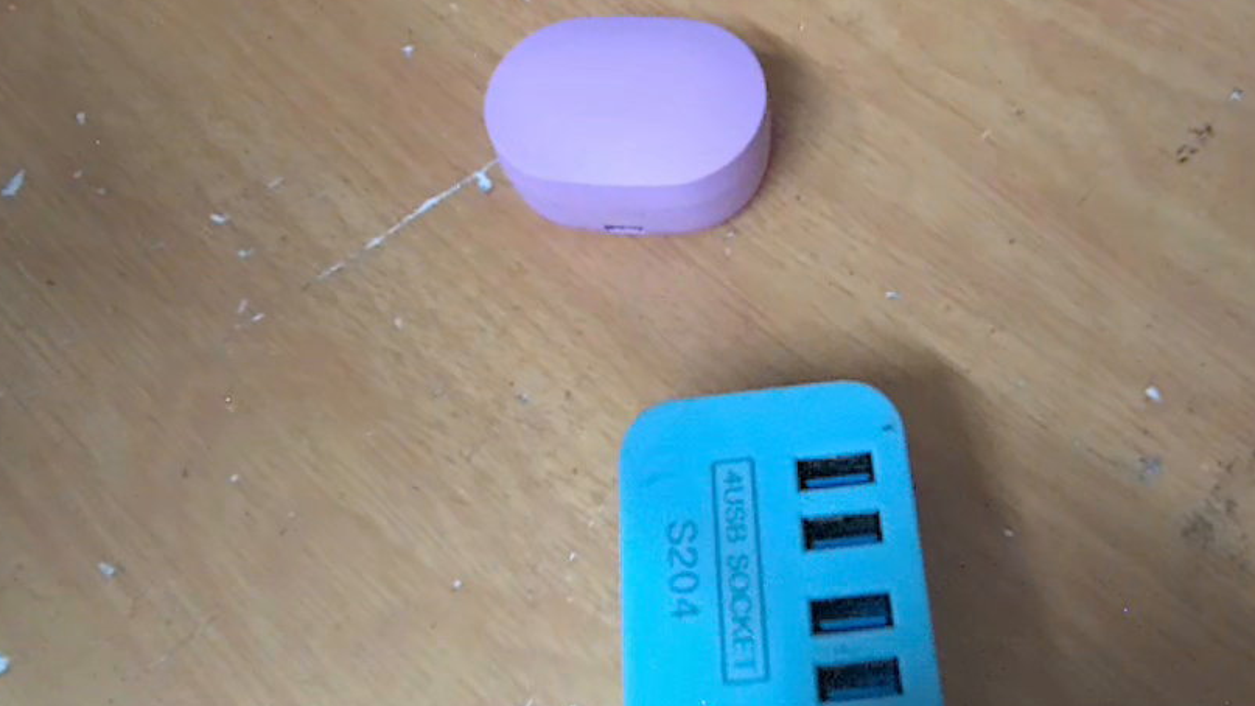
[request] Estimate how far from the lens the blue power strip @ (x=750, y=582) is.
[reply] Depth: 16.5 centimeters.
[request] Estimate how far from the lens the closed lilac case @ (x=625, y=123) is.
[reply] Depth: 21.6 centimeters.
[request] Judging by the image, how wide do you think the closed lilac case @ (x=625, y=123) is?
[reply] Somewhere near 5.9 centimeters.
